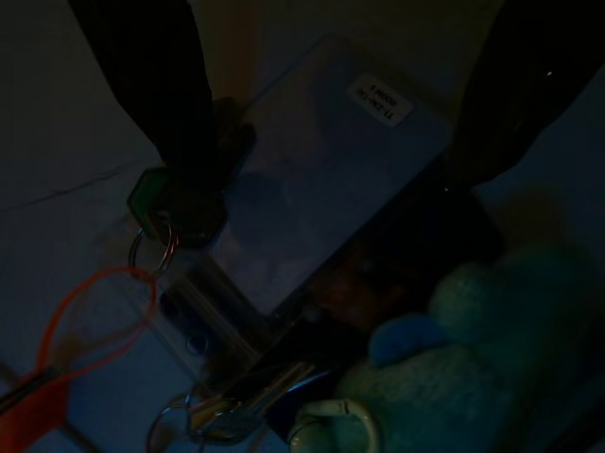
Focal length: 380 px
Question: How much distance separates the camera from the green-headed key? A rough figure will do. Don't use digits. Don't guess: give absent if it isn't shown.
Answer: One hundred one millimetres

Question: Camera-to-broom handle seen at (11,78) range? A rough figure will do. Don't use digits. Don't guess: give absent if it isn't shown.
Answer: absent

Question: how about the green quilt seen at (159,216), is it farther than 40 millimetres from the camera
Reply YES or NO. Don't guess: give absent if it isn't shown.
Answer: absent

